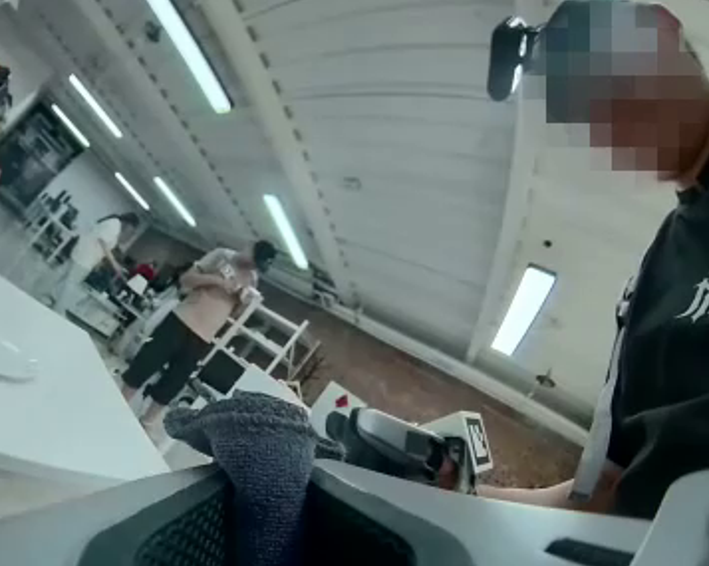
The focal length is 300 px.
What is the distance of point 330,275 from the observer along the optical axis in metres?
4.623

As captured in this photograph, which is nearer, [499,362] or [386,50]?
[386,50]

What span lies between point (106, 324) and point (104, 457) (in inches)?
170.52

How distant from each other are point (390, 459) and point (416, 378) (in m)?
4.377

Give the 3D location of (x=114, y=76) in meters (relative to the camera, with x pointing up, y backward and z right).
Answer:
(3.424, -3.234, -3.421)

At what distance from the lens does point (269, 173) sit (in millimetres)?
3713

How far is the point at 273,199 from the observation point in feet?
11.034

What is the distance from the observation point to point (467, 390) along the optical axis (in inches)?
164.16

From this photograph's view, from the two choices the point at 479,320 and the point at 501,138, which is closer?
the point at 501,138

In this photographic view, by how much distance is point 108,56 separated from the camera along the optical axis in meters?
2.874

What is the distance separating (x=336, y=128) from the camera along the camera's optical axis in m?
2.605

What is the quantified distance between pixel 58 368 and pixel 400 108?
247.5 centimetres

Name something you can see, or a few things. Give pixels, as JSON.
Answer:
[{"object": "cloth", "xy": [259, 497]}]

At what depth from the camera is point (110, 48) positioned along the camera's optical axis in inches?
97.52

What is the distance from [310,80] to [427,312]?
123.55 inches

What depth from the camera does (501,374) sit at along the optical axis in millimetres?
3982

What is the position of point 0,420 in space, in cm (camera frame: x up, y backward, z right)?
(-16.4, -17.5, -41.1)

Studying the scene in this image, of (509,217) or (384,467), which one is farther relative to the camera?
(509,217)
